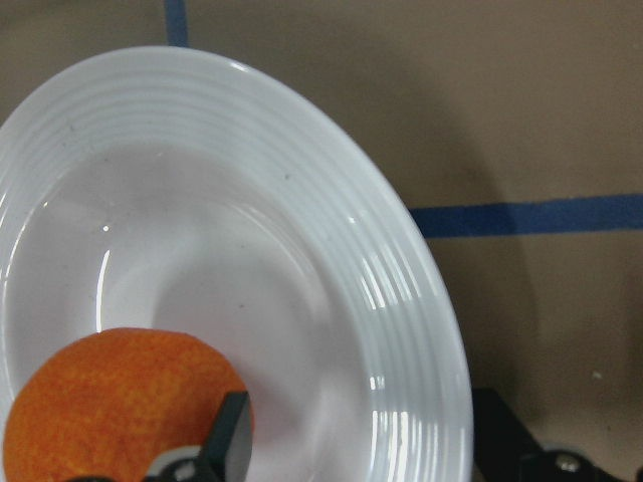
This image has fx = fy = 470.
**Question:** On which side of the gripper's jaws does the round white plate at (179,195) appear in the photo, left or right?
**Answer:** left

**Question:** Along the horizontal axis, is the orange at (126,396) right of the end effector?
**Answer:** no

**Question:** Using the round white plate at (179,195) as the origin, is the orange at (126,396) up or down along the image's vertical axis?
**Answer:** down

